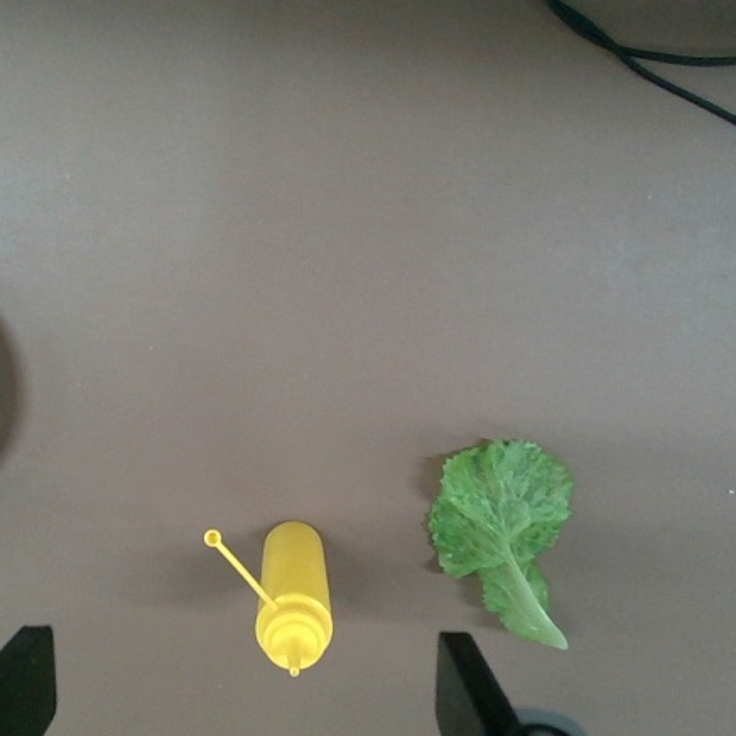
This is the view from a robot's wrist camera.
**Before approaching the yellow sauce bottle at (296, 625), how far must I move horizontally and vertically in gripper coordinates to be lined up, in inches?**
Right: 0.5 inches, then down: 3.7 inches

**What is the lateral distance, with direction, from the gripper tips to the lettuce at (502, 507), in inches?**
Right: 7.0 inches

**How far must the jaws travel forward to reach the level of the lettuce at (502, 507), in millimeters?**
343 millimeters

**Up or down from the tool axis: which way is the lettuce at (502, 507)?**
Down

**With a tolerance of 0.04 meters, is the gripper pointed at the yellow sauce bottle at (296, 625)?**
No

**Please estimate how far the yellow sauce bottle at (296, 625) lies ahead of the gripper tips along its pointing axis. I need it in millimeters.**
213 millimeters

